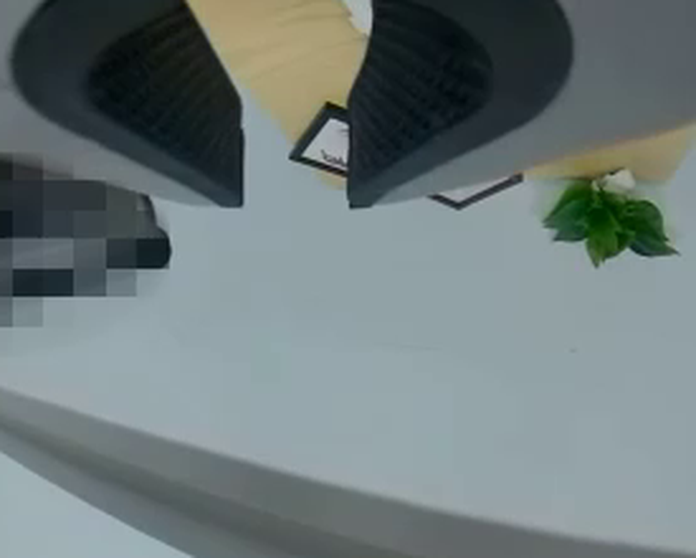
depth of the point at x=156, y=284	94 centimetres
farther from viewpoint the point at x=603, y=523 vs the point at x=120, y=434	the point at x=120, y=434
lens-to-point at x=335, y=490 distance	65 centimetres
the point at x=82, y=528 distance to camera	65 centimetres
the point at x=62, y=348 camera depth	104 centimetres
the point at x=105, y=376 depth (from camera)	94 centimetres
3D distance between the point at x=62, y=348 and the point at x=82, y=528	62 centimetres
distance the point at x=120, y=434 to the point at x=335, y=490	65 centimetres
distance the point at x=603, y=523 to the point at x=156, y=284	111 centimetres
